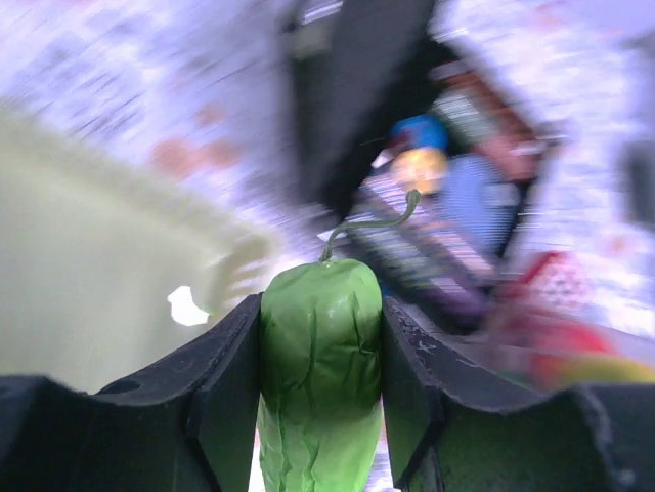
Q1. how far away is the spot at column 328, row 426 from the camera in this shot
A1. 127mm

Q2. What depth would a depth sensor at the camera report for the green toy vegetable seen at column 319, row 395?
A2. 121mm

Q3. I want to know how far the spot at column 126, row 123 is from the camera.
A3. 371mm

Q4. Quick sanity check: the spot at column 105, row 277 more than 200mm out from the camera? Reply YES or NO.
A4. YES

Q5. dist the green toy vegetable seen at column 319, row 395 to the spot at column 209, row 414?
A5. 54mm

